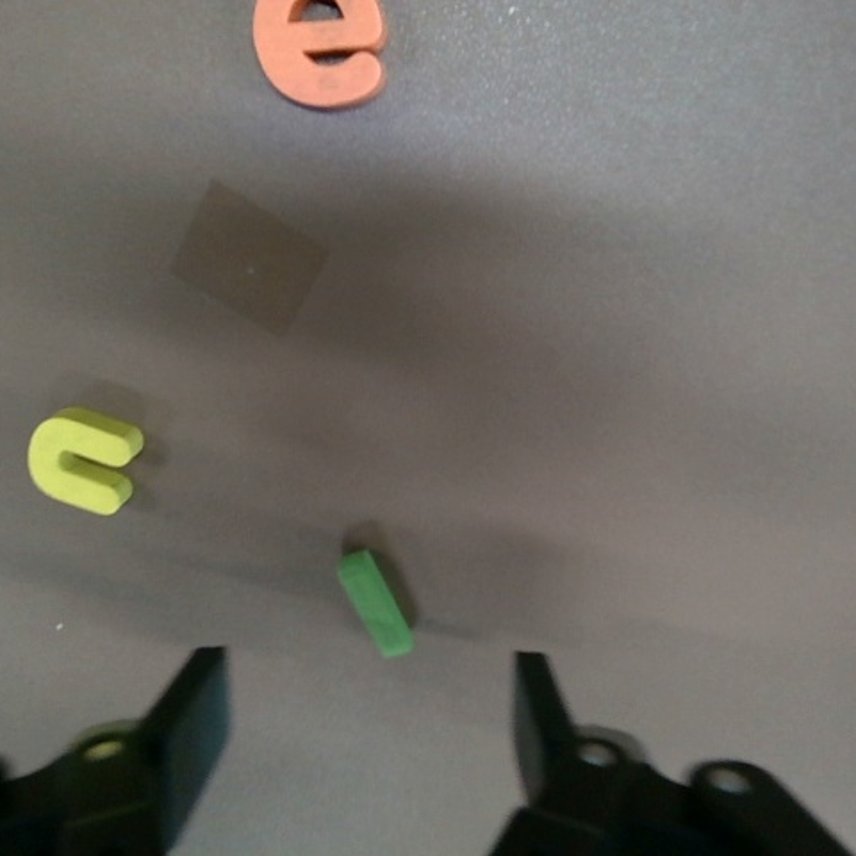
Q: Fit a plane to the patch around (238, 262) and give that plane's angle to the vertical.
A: 90°.
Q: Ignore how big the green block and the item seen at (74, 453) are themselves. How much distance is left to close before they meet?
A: 6 cm.
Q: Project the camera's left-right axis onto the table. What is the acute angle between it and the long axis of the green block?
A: 67°.
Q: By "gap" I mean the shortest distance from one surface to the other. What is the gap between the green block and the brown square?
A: 6 cm.
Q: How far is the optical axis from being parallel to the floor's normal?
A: 21°.
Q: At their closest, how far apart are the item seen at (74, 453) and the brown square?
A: 4 cm.
